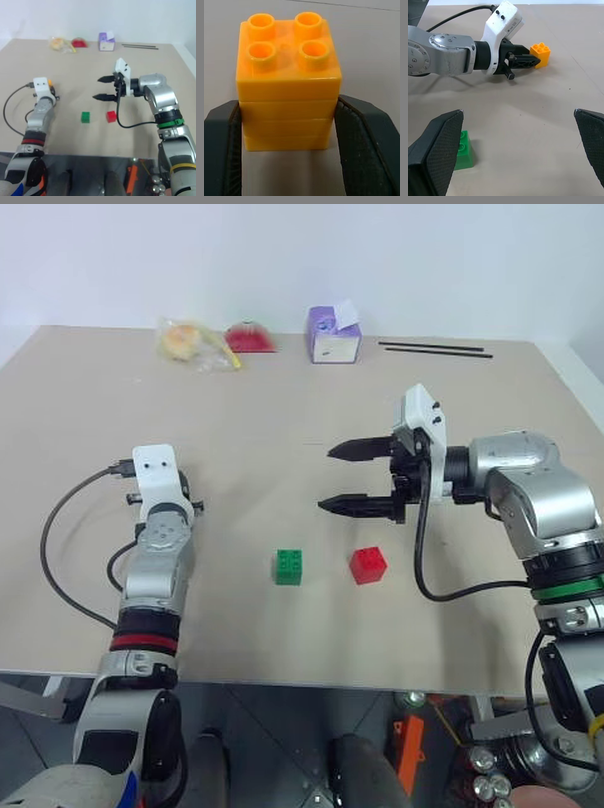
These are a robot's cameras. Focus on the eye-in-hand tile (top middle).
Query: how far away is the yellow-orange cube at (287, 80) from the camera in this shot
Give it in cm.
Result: 8.6 centimeters
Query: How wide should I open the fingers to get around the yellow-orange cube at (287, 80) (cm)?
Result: 3.0 centimeters
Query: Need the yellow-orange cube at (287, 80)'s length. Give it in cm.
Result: 4.5 centimeters
